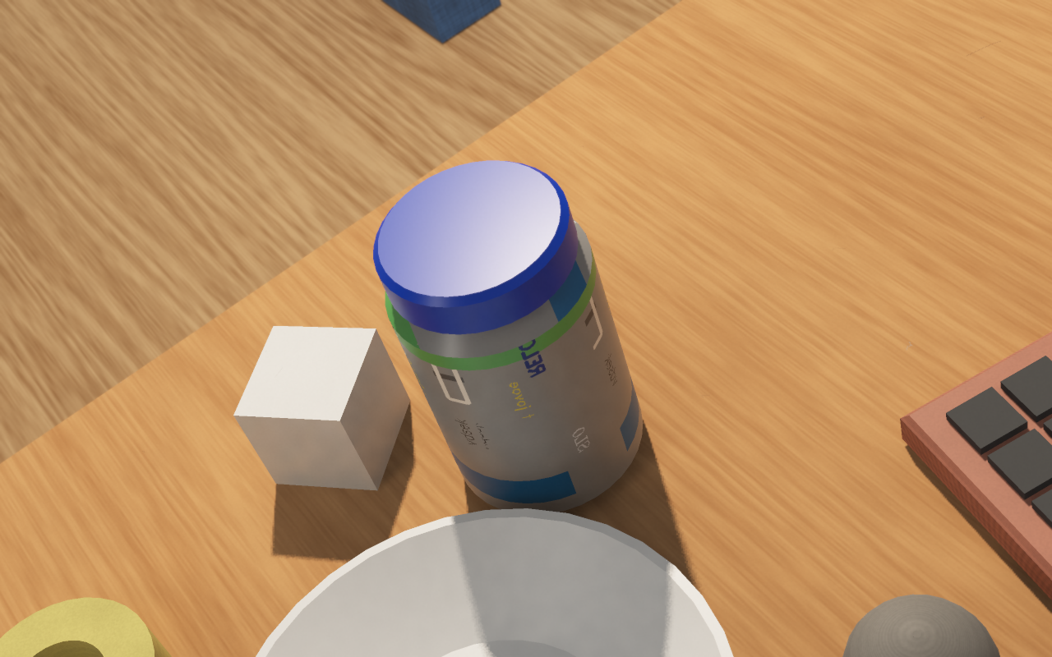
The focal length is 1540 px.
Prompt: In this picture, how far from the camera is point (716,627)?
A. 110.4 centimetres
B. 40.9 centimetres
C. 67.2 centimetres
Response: B. 40.9 centimetres

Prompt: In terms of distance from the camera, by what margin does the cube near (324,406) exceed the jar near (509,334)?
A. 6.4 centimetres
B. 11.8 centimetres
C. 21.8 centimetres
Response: A. 6.4 centimetres

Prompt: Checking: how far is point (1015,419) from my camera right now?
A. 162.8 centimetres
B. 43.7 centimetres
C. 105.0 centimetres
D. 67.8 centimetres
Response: B. 43.7 centimetres

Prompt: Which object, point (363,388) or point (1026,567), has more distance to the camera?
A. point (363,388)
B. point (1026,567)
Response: A. point (363,388)

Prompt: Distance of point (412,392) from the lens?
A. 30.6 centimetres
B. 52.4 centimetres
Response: B. 52.4 centimetres

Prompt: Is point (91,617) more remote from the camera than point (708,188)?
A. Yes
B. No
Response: B. No

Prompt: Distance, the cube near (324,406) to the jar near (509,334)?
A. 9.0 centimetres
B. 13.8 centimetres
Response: A. 9.0 centimetres

